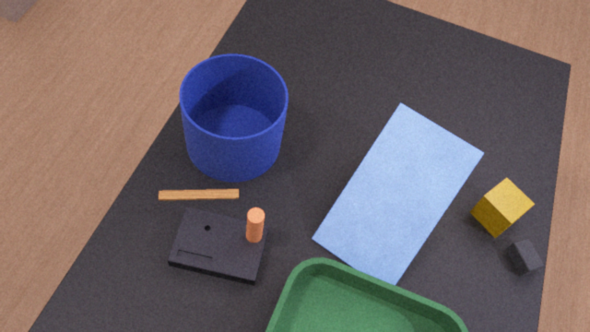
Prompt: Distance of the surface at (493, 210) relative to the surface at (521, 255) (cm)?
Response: 6.8 centimetres

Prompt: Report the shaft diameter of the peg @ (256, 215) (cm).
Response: 2.0 centimetres

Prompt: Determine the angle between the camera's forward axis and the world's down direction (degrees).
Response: 32 degrees

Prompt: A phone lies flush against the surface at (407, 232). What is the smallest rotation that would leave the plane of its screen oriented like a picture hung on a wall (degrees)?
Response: 57 degrees

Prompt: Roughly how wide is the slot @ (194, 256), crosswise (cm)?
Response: 0.9 centimetres

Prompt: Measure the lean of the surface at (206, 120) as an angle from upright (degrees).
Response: 90 degrees

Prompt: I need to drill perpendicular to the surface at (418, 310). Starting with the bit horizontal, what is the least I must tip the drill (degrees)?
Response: 2 degrees

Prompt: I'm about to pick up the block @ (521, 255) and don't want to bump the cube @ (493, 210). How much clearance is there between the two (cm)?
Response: 1.9 centimetres

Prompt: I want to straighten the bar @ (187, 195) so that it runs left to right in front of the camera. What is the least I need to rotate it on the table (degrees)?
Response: 5 degrees

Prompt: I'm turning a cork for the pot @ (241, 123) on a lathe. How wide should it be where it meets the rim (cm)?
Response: 13.3 centimetres

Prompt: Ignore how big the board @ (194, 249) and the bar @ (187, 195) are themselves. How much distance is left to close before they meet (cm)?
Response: 1.9 centimetres

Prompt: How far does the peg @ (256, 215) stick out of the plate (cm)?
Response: 5.9 centimetres

